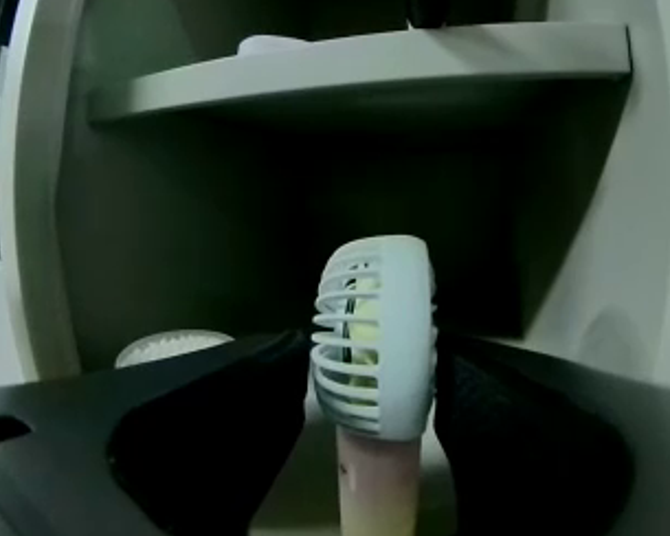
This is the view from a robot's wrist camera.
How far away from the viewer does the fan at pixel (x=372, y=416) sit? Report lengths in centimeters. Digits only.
9.1
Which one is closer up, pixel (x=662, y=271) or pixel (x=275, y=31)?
pixel (x=662, y=271)
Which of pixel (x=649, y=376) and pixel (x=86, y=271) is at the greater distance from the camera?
pixel (x=86, y=271)
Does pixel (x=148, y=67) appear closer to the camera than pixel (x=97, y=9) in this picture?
No.
